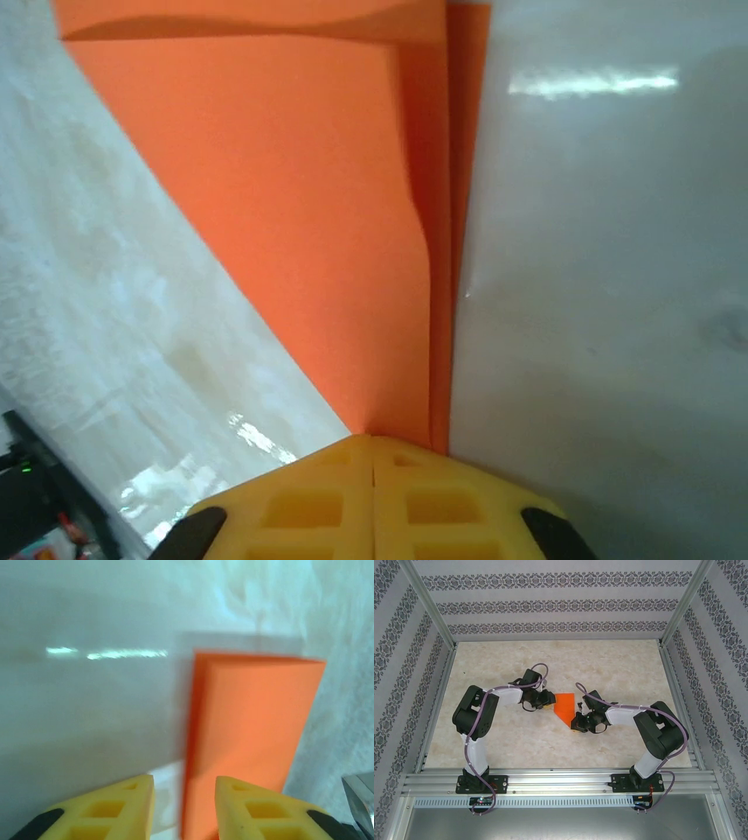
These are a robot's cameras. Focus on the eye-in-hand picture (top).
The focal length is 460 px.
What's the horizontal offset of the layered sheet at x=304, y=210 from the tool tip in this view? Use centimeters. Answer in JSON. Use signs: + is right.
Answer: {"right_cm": -1.2}
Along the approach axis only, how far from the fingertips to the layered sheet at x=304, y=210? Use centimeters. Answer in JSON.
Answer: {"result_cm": 0.7}
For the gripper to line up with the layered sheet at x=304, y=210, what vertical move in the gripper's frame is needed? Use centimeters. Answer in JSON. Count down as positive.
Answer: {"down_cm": -5.0}
